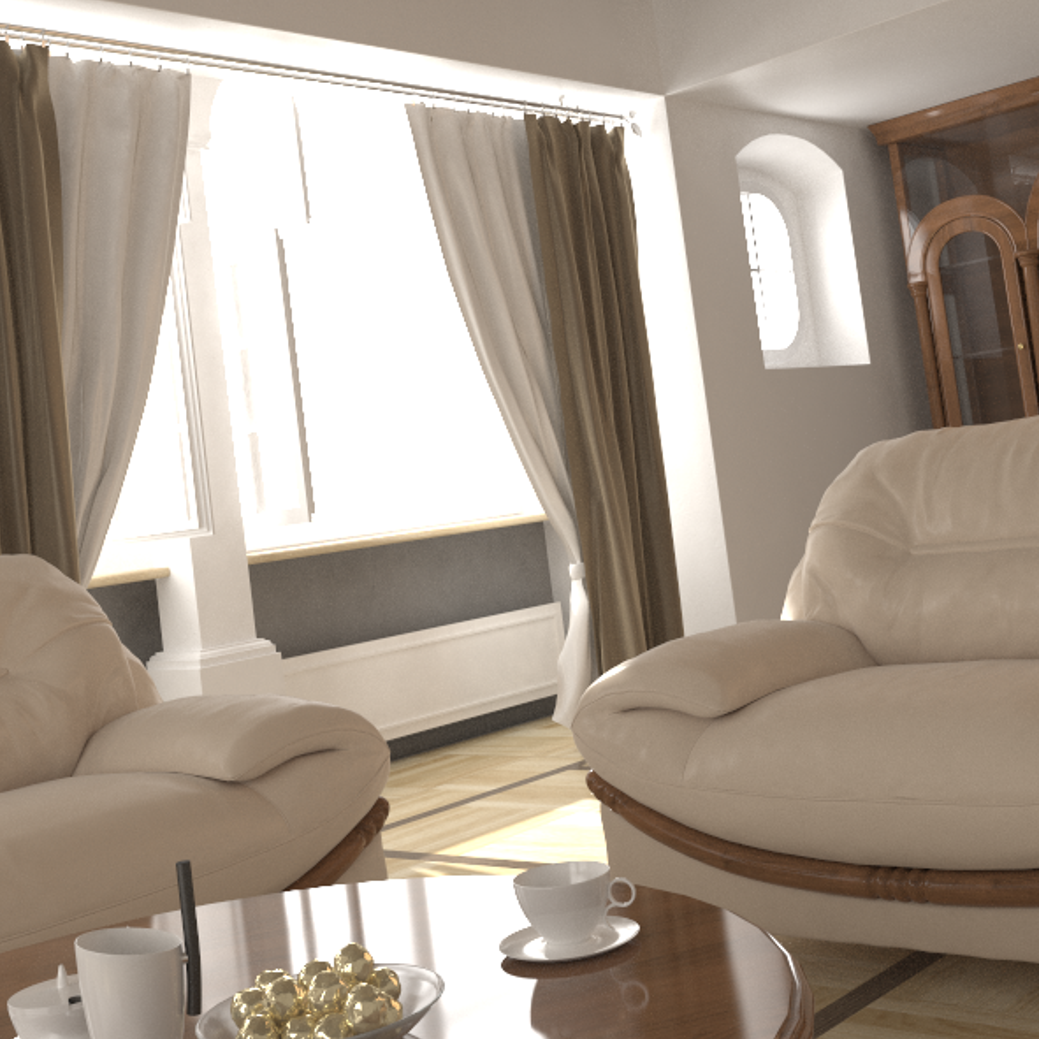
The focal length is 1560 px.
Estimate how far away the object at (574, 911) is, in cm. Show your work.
Edges: (515, 892), (634, 892)
Physical size ≈ 12.6 cm
Size in pixels = 634 − 515 = 119 px
Depth = focal length × physical size / size in pixels = 1560 × 12.6 / 119 = 165.2 cm
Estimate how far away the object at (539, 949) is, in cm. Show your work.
Edges: (499, 949), (639, 931)
Physical size ≈ 14.9 cm
Size in pixels = √((639 − 499)² + (949 − 931)²) = 141 px
Depth = focal length × physical size / size in pixels = 1560 × 14.9 / 141 = 164.9 cm
